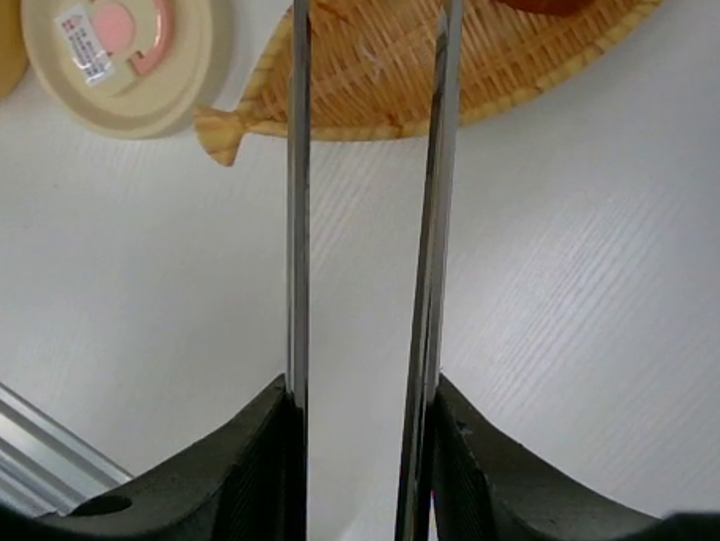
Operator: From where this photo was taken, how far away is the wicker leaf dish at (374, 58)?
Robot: 0.30 metres.
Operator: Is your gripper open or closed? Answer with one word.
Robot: Open
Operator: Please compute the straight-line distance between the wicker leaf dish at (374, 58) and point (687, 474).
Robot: 0.27 metres.
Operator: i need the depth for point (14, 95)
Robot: 0.38 metres.
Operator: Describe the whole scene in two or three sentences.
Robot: I am looking down at a whitish surface with faint grain lines, and my two metal fingers with black mounts extend up through the middle of the view. At the top is a woven tan basket with a flared tip, partly cut off by the edge, with something reddish-brown in it. To its left is a round cream lid with pink parts and a white label, and a silver metal rail shows in the lower left corner.
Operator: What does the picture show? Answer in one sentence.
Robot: The picture shows my two long metal gripper fingers over a pale surface, with a woven wicker basket and a round cream lid near the top.
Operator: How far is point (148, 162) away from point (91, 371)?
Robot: 0.15 metres.
